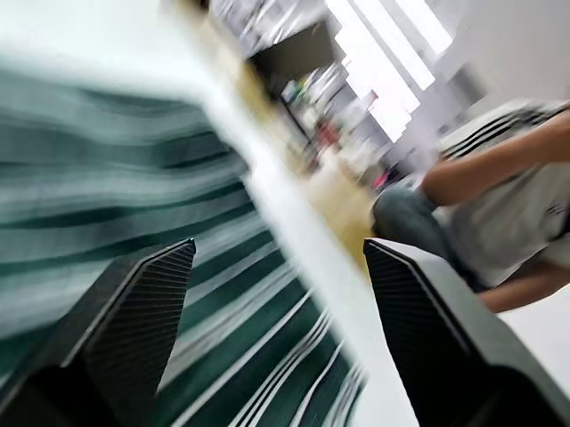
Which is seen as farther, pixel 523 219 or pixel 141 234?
pixel 523 219

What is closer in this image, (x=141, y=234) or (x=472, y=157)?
(x=141, y=234)

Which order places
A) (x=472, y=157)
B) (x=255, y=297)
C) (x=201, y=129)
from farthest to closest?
(x=472, y=157), (x=201, y=129), (x=255, y=297)

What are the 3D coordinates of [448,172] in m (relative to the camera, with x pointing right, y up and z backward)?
(0.437, 0.154, -0.716)

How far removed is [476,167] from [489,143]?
0.139 m

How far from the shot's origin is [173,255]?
0.083m

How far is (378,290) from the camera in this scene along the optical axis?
0.304ft

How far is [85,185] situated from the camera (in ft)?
0.415

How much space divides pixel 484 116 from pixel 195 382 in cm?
97.2

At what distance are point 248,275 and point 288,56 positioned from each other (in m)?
0.816

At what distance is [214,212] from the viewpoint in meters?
0.195

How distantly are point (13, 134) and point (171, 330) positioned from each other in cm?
11.1

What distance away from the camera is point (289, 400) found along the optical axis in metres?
0.149

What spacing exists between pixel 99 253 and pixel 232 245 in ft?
0.279

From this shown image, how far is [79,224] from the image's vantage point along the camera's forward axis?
114mm

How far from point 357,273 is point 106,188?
1.100 feet

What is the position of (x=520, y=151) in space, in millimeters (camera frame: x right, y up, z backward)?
(504, 167, -572)

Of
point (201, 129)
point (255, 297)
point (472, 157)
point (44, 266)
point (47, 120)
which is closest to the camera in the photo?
point (44, 266)

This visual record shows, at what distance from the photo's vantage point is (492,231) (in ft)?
2.677

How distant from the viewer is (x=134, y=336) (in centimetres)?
6.4

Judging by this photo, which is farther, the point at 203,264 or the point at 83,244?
the point at 203,264

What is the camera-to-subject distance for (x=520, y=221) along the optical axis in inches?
30.33

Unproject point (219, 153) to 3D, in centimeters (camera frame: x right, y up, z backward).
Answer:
(-6.0, 7.3, -25.8)
